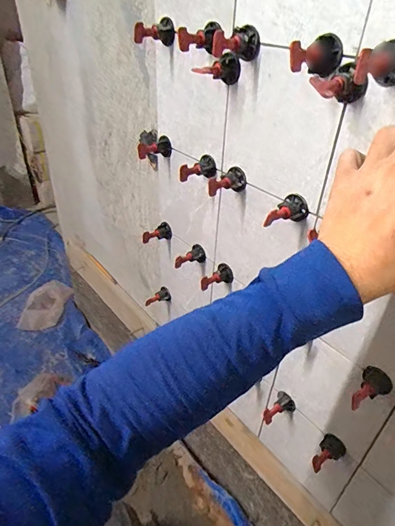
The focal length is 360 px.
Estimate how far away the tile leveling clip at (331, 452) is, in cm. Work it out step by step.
Edges: (312, 466), (345, 445)
True size ~ 5.2 cm
Apparent size = sqrt((345 - 312)**2 + (466 - 445)**2) = 39 px
Depth = focal length * true size / apparent size = 360 * 5.2 / 39 = 48.0 cm
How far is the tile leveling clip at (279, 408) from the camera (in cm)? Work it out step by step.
Edges: (288, 394), (265, 424)
True size ~ 5.6 cm
Apparent size = sqrt((288 - 265)**2 + (424 - 394)**2) = 38 px
Depth = focal length * true size / apparent size = 360 * 5.6 / 38 = 53.1 cm
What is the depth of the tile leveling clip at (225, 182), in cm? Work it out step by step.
Edges: (207, 184), (246, 177)
True size ~ 4.8 cm
Apparent size = sqrt((246 - 207)**2 + (184 - 177)**2) = 40 px
Depth = focal length * true size / apparent size = 360 * 4.8 / 40 = 43.2 cm
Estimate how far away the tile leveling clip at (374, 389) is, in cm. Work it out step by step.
Edges: (351, 403), (392, 383)
True size ~ 4.9 cm
Apparent size = sqrt((392 - 351)**2 + (403 - 383)**2) = 46 px
Depth = focal length * true size / apparent size = 360 * 4.9 / 46 = 38.3 cm
